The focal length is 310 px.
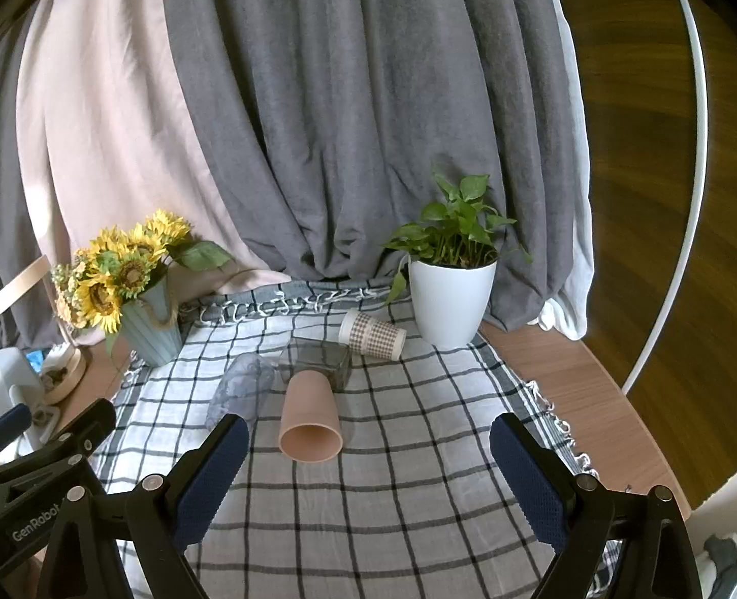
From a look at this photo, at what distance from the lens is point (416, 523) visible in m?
0.263

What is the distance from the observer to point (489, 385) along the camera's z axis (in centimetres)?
42.5

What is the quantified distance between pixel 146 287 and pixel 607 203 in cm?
77.0

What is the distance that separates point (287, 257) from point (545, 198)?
481 millimetres

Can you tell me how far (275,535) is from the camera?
0.830 ft

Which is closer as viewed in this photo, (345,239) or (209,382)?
(209,382)

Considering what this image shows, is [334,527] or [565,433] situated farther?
[565,433]

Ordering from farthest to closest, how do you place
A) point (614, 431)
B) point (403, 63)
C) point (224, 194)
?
1. point (224, 194)
2. point (403, 63)
3. point (614, 431)

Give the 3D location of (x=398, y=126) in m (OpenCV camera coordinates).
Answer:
(0.055, -0.314, 0.503)

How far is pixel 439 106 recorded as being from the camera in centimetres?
42.2

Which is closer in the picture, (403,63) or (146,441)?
(146,441)

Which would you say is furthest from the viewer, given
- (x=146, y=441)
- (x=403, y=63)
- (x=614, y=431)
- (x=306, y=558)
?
(x=403, y=63)

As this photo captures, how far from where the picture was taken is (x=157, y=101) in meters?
0.409

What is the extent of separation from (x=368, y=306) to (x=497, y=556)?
492 mm

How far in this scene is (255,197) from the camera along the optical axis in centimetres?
51.1

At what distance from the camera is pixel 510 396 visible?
40.2 cm

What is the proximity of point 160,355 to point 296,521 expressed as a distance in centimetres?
41.4

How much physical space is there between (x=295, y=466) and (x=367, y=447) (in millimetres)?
94

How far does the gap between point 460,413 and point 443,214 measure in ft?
0.883

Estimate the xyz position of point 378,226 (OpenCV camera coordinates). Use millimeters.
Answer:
(17, -130, 549)

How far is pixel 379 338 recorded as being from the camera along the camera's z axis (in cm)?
46.6

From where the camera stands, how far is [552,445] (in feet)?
1.050

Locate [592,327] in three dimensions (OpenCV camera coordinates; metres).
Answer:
(0.411, 0.041, 0.465)
